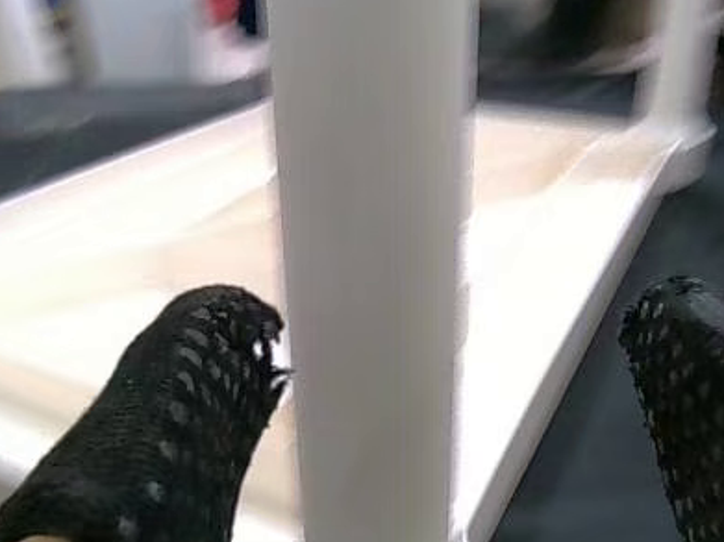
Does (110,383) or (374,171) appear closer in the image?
(110,383)

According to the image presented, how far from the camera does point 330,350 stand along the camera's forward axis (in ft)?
0.376

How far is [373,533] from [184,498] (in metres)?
0.068

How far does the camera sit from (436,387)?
121 millimetres

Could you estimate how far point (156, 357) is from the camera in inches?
3.04

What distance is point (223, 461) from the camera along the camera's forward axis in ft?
0.245

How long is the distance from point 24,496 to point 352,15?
0.074 metres

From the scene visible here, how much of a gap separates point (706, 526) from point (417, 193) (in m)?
0.056

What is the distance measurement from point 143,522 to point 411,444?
66 millimetres

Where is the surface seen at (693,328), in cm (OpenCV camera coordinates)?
(3.7, 0.6, 8.1)

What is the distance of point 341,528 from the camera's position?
12.7cm

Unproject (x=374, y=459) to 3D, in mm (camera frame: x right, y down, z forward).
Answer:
(2, 30, 119)

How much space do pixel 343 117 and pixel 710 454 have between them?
0.064m

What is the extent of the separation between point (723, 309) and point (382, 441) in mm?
57

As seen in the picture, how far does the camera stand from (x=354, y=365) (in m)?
0.114

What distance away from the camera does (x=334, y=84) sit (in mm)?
107

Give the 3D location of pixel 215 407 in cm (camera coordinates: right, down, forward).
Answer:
(-1.5, 1.4, 7.6)

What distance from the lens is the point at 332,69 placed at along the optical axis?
0.350 ft

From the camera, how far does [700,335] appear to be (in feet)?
0.262

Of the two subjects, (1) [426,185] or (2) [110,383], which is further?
(1) [426,185]
